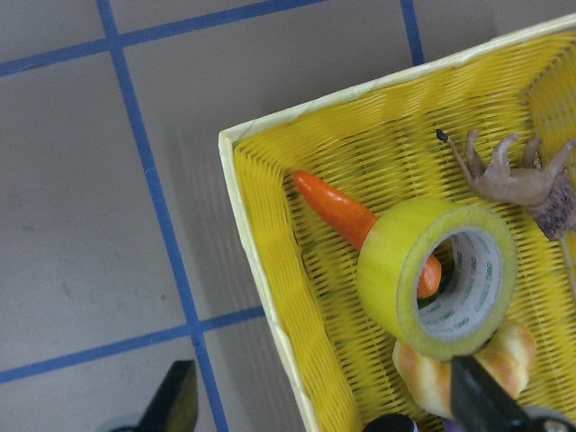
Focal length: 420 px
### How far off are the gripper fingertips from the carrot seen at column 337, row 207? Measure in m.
approximately 0.175 m

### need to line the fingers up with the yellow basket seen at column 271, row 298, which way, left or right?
left

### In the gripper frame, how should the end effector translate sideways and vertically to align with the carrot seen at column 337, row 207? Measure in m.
0.024 m right / 0.046 m up

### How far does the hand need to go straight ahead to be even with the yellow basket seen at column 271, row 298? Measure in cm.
approximately 12.9 cm

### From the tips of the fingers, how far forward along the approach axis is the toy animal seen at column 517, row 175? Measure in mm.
approximately 174 mm

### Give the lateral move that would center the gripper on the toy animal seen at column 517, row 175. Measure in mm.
165 mm right

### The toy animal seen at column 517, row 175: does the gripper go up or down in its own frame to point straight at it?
up

